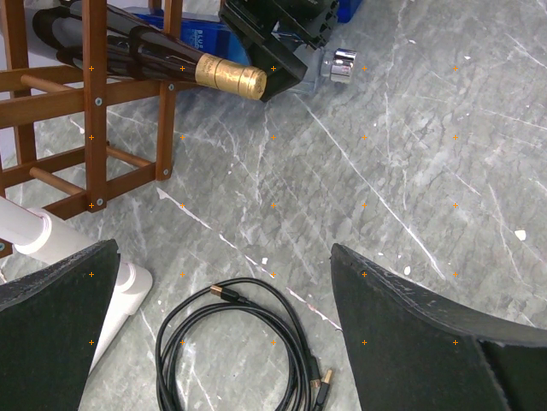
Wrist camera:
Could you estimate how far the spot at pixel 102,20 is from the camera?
31.2 cm.

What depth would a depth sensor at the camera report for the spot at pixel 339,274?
13.8 cm.

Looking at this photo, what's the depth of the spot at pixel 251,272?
39.8 cm.

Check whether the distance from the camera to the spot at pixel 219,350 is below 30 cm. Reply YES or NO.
NO.

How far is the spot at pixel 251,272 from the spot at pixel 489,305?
22.2 cm.

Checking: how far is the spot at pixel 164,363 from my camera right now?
37.2 cm.

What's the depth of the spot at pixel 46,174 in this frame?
38.5 cm.

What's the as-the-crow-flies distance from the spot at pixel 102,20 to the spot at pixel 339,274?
31.1 cm.

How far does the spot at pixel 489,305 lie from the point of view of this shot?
34.5 cm.

